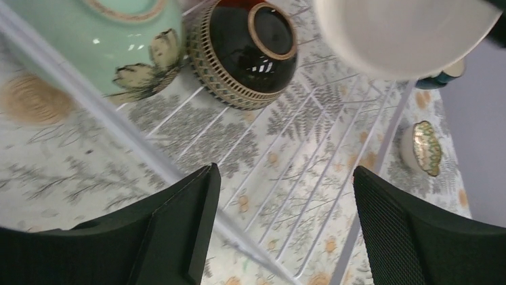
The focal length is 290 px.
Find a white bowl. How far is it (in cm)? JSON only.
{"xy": [404, 22], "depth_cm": 19.9}
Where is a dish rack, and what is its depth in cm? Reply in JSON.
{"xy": [374, 96], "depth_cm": 49.9}
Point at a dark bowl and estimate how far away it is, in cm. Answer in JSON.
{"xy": [242, 41], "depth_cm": 24.4}
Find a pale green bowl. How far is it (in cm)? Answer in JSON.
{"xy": [102, 10], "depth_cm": 17.2}
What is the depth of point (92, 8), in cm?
17.0
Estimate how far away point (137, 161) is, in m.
0.243
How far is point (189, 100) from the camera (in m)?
0.284
